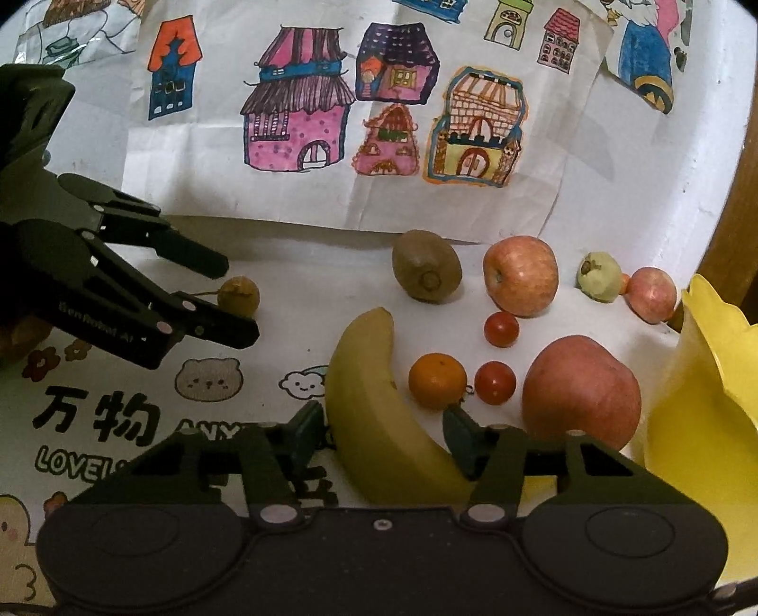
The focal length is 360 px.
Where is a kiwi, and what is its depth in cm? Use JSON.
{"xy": [426, 271], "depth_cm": 25.0}
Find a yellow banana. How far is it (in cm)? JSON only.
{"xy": [374, 403], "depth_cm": 14.4}
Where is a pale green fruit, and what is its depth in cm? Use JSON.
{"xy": [600, 276], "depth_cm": 32.4}
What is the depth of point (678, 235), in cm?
33.3
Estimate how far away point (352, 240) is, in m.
0.288
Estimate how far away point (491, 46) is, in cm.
19.9
